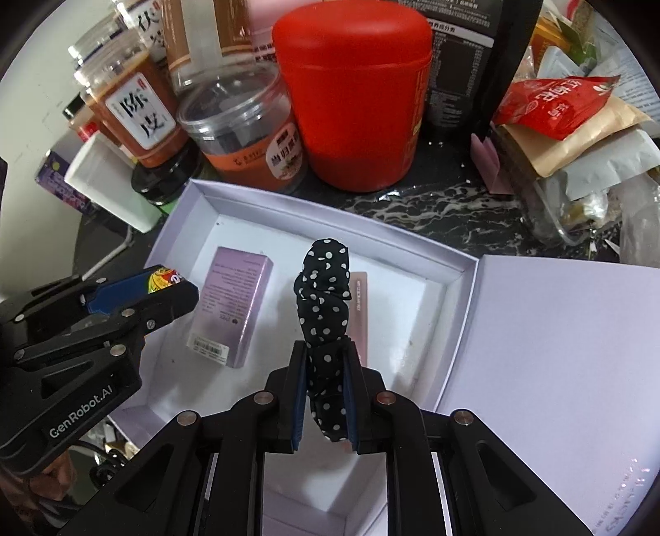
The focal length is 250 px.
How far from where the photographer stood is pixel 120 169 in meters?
0.171

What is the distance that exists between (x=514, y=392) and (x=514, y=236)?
0.163m

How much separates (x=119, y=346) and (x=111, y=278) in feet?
0.848

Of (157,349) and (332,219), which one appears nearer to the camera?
(332,219)

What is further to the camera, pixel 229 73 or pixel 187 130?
pixel 187 130

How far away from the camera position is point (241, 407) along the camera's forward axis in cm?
7.1

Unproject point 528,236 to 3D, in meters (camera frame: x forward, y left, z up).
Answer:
(0.183, -0.194, 0.043)

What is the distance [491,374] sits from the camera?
9.8 centimetres

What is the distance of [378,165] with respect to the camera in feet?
0.579

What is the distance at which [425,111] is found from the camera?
18.4 centimetres

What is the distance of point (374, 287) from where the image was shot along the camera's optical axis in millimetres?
188

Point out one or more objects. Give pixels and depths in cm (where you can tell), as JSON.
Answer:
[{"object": "box lid", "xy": [557, 363]}, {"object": "black polka-dot scrunchie", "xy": [324, 297], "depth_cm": 11.1}, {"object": "lilac carton", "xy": [233, 301], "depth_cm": 18.3}, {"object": "red canister", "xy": [354, 99], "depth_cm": 11.9}, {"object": "pink tube", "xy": [358, 305], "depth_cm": 17.4}]

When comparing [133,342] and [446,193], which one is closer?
[133,342]

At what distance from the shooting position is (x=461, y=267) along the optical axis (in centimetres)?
14.5

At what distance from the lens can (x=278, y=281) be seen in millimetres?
200

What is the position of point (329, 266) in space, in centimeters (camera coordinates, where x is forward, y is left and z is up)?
(11.5, -0.2, 0.7)

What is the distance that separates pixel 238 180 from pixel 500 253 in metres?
0.232

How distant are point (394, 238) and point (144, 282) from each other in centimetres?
15.7
